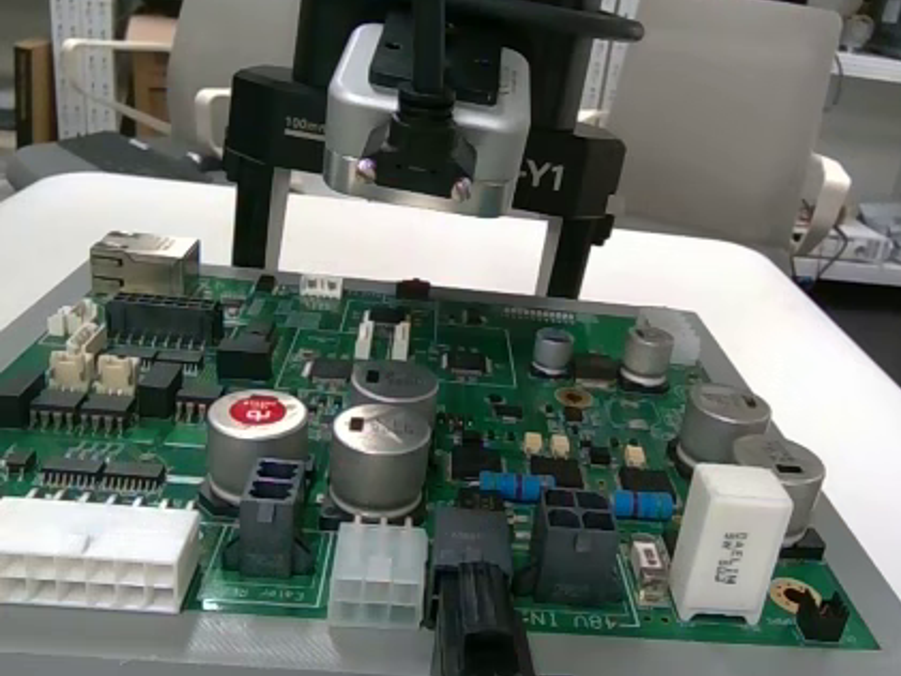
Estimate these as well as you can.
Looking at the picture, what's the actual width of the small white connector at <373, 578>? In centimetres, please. 1.4 centimetres.
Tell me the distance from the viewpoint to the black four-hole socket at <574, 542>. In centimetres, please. 13.6 centimetres.
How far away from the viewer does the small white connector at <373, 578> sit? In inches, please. 5.0 inches.
